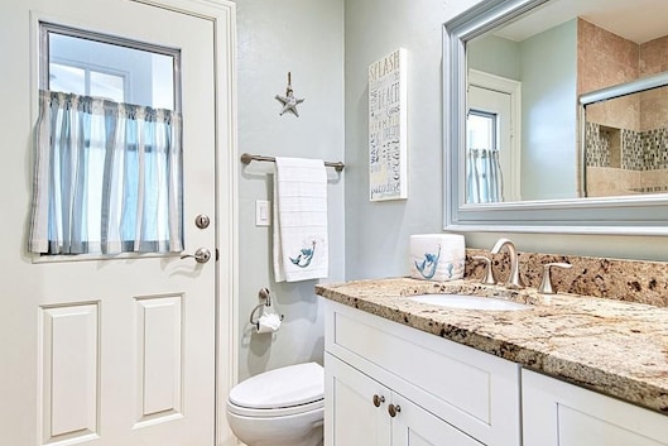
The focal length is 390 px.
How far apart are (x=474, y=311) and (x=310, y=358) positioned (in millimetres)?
1328

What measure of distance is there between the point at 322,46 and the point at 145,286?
1470 mm

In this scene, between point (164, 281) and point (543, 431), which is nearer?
point (543, 431)

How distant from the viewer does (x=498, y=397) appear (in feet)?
2.21

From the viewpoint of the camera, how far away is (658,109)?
0.94m

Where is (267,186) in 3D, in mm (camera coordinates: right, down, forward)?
(-325, -177, 1930)

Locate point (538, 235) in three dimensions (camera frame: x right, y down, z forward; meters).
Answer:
(0.63, 0.04, 1.19)

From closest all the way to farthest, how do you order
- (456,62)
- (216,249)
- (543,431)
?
1. (543,431)
2. (456,62)
3. (216,249)

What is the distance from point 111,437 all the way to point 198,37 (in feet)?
5.67

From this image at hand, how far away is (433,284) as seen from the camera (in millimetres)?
1295

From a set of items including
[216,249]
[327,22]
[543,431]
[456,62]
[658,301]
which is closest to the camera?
[543,431]

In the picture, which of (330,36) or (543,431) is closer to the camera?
(543,431)

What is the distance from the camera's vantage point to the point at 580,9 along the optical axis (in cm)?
111

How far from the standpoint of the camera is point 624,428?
50 cm

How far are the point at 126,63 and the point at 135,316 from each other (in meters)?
1.04

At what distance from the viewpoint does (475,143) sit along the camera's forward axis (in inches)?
55.8

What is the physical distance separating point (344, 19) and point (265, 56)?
53 cm

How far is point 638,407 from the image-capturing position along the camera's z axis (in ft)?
1.60

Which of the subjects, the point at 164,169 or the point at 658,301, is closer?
the point at 658,301

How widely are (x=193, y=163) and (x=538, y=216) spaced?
4.55ft

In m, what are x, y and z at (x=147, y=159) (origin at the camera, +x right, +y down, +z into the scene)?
(-0.77, -0.26, 1.64)

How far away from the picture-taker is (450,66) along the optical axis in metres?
1.49

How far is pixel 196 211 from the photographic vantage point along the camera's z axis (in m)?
1.75
